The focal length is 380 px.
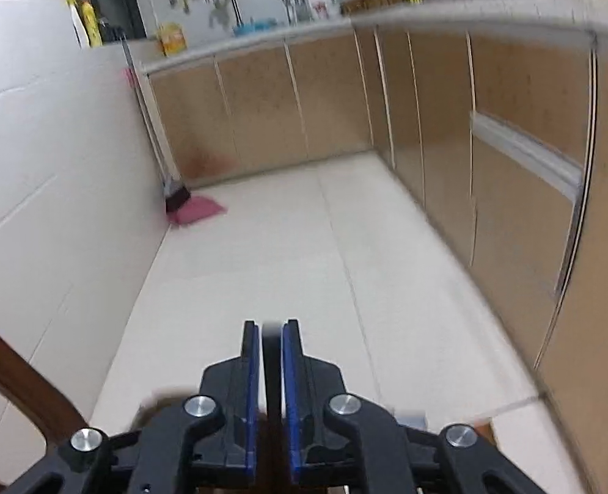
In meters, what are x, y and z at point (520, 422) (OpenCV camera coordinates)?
(0.490, 0.389, 0.671)

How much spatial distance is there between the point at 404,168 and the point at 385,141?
268 mm

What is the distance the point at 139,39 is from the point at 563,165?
217.5cm

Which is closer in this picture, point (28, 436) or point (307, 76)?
point (28, 436)

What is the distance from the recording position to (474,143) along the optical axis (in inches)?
33.12

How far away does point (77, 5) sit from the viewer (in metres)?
1.126

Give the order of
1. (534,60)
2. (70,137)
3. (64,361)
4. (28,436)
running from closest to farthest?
(534,60)
(28,436)
(64,361)
(70,137)

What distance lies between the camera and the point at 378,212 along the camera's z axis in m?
1.549

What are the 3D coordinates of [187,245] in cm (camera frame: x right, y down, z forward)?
(-50.9, -0.4, 159.5)

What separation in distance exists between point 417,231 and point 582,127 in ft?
3.067

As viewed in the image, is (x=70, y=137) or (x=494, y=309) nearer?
(x=494, y=309)

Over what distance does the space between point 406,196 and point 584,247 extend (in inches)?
44.22

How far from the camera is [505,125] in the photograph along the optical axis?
68.4 centimetres

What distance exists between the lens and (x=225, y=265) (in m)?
1.424

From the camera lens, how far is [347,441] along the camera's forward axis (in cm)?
7.6

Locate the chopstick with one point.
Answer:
(272, 360)

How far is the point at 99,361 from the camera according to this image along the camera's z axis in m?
0.990

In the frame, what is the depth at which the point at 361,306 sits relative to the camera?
1110 mm
